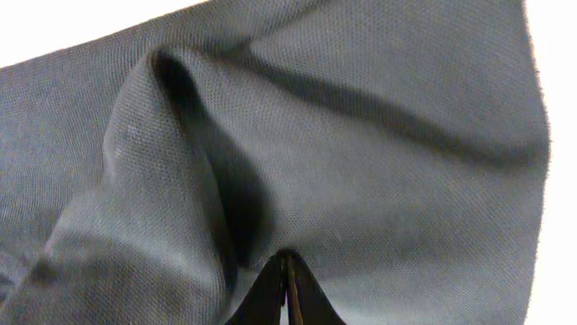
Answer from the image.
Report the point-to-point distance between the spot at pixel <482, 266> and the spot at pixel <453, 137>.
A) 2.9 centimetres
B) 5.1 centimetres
B)

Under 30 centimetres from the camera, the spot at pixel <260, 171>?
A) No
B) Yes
B)

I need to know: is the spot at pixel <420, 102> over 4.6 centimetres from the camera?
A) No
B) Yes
B)

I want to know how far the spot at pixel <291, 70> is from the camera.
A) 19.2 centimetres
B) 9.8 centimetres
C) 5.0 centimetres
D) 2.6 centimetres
B)

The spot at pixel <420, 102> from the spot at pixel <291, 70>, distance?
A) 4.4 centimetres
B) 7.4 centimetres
A)

